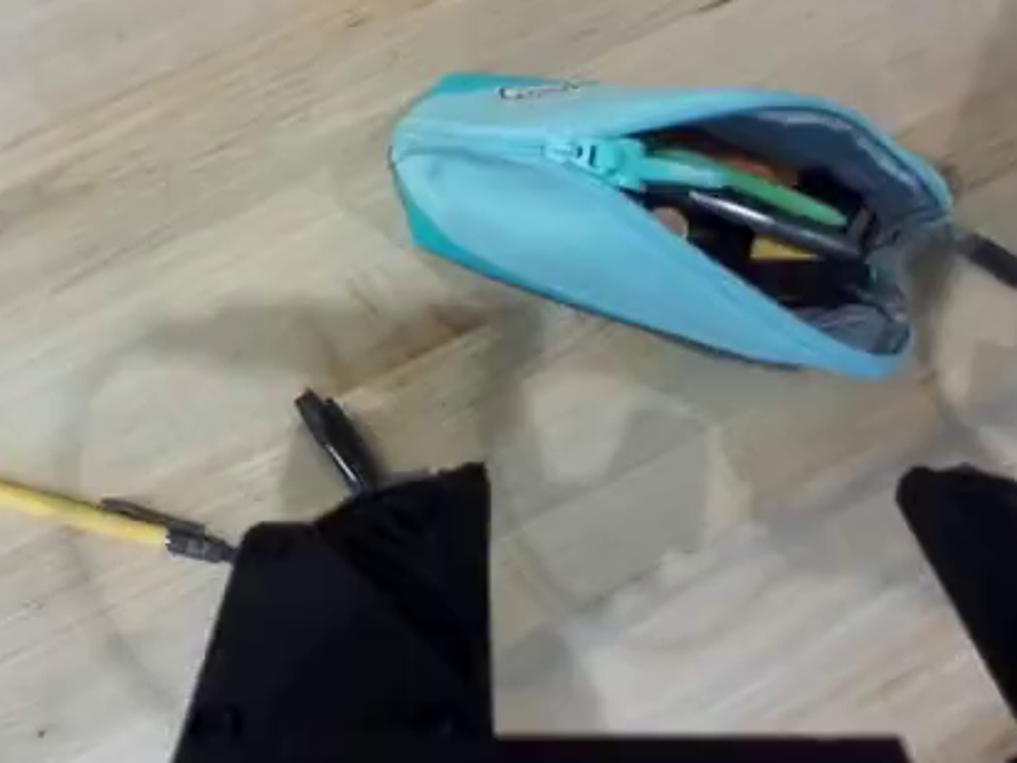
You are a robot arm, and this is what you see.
The bag is approximately 95 millimetres in width.
The bag sits 334 millimetres from the camera.
